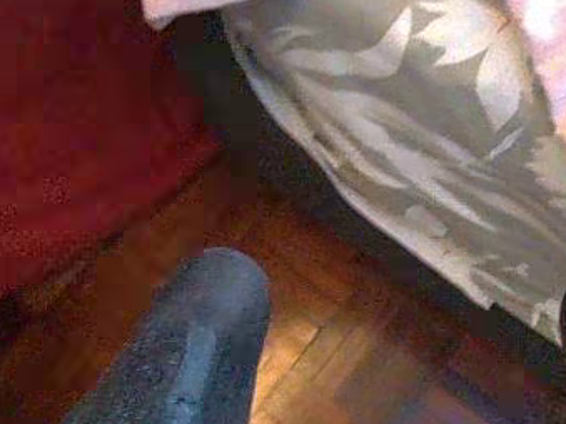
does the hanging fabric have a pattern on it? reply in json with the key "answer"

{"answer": "yes"}

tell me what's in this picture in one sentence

a blurry close view with a dark rounded grey-blue object at the bottom, a brown floor, a patch of red on the left and patterned fabric hanging down at the upper right.

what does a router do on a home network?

passes data between devices and the internet

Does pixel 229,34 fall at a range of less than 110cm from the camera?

yes

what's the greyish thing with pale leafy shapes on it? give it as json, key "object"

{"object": "a piece of fabric, like a bedsheet or cover"}

